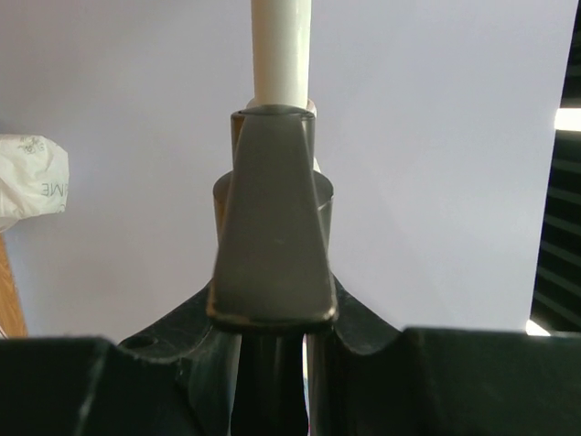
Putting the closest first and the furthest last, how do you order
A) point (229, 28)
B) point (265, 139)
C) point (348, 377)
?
point (348, 377), point (265, 139), point (229, 28)

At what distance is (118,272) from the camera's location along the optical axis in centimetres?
64.8

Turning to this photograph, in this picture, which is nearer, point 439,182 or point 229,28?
point 229,28

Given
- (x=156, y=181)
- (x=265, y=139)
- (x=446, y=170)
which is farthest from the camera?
(x=446, y=170)

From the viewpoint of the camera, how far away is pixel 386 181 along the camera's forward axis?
68.6 cm

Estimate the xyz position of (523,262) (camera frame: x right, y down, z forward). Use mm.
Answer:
(459, 87, 788)

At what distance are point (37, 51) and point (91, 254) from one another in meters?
0.311

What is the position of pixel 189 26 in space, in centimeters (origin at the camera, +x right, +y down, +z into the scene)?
(-14.7, -27.9, 56.2)

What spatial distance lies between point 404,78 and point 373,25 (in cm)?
9.7

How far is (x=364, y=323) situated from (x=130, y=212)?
0.607m

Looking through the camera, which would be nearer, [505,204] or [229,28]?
[229,28]

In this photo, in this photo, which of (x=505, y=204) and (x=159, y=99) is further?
(x=505, y=204)

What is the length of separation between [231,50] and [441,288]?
575 mm

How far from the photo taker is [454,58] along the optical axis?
0.644 metres

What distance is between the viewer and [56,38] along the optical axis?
53.3cm

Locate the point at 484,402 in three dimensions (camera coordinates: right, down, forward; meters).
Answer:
(0.015, 0.015, 0.031)

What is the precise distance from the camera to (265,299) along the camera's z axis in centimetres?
7.1

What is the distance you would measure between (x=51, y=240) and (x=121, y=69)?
29.2 cm

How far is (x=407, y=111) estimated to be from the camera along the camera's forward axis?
25.82 inches

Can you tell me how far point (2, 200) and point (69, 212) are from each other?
14.5 centimetres

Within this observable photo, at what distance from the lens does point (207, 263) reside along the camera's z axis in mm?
672

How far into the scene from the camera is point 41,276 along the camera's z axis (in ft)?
2.041

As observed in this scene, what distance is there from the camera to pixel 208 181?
632mm
